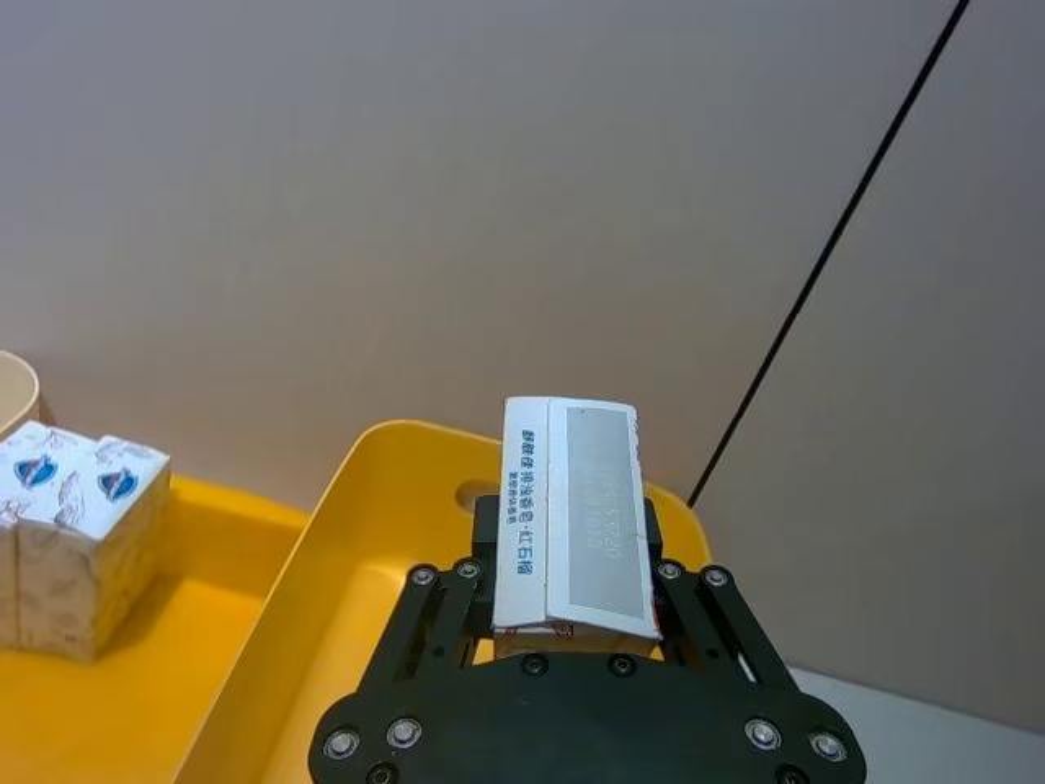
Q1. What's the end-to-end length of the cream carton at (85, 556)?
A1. 11.2 centimetres

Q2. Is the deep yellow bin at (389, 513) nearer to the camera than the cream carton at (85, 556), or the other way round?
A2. The cream carton

